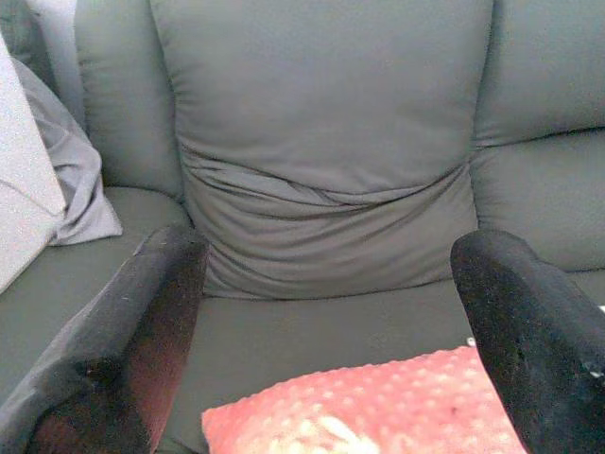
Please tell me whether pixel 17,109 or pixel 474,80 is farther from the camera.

pixel 474,80

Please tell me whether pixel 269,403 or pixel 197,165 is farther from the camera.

pixel 197,165

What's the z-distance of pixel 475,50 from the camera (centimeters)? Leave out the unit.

60.4

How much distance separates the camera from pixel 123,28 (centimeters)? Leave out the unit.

60.1

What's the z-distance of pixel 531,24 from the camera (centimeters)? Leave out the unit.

61.5

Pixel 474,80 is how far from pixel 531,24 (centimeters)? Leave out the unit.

12.5

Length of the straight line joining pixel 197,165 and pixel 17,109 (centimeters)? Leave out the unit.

24.2

